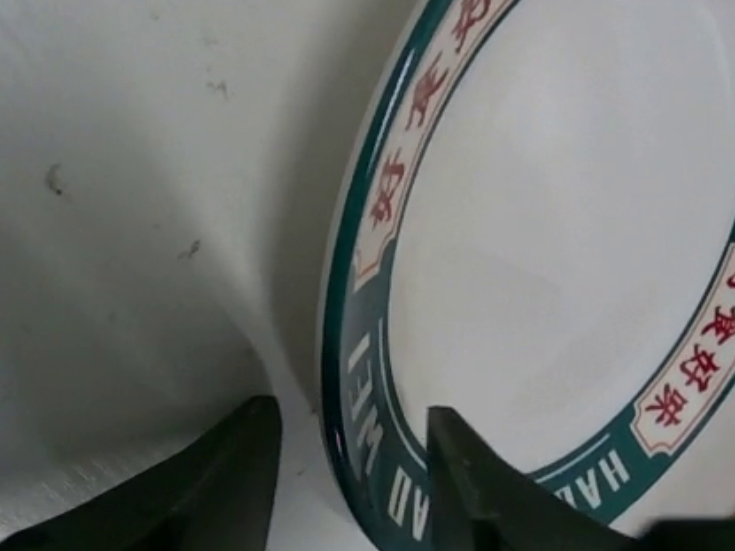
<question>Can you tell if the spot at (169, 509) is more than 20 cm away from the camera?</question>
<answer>Nope.</answer>
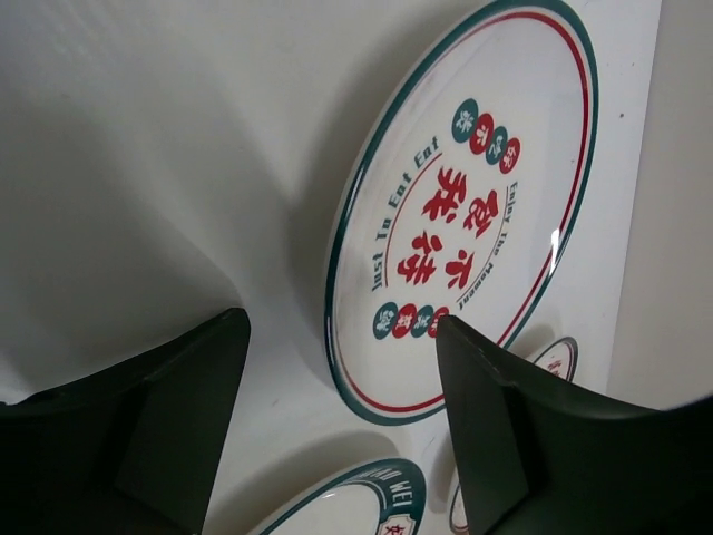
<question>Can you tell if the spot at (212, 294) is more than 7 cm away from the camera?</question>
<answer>Yep.</answer>
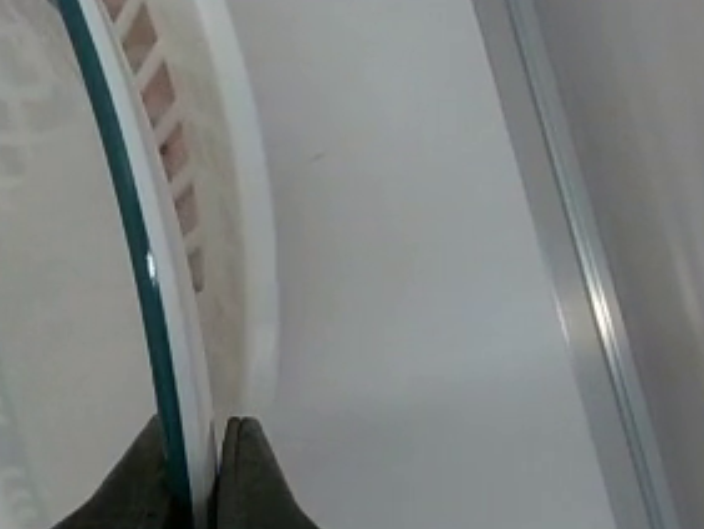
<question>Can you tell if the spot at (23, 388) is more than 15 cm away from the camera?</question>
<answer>Yep.</answer>
